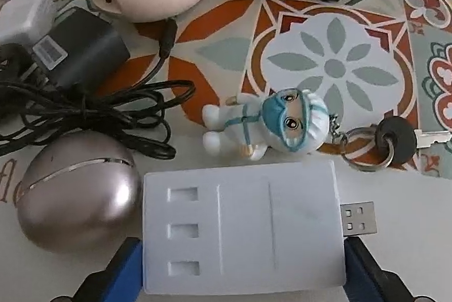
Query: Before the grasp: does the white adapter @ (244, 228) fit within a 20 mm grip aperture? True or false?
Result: false
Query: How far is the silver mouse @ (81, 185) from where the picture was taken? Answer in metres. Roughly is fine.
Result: Roughly 0.11 m.
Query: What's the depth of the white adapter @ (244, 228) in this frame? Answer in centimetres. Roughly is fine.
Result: Approximately 11 cm.
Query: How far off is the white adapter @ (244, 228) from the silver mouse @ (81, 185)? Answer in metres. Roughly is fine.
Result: Estimated: 0.07 m.
